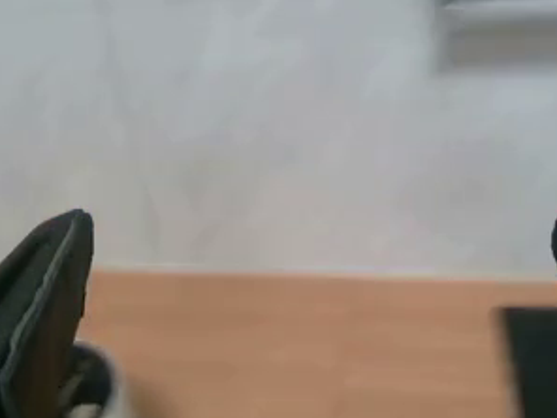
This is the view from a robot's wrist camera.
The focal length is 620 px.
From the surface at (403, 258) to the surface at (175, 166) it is 35.1 centimeters.
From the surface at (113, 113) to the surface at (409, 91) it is 40.3 centimeters.
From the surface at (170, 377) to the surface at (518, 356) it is 40.5 centimeters.
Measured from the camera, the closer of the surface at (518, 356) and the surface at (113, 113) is the surface at (518, 356).
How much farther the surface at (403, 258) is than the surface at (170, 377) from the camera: 15.8 centimeters.
